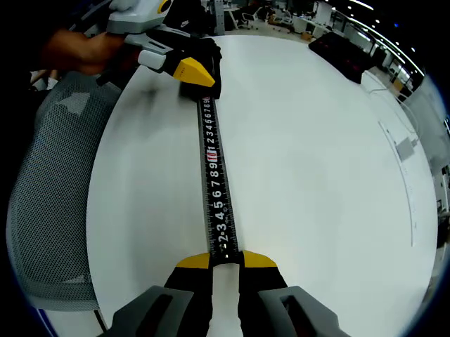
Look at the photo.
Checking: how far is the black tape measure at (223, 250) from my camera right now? 10.5 cm, roughly.
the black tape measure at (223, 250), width 2.2 cm or so.
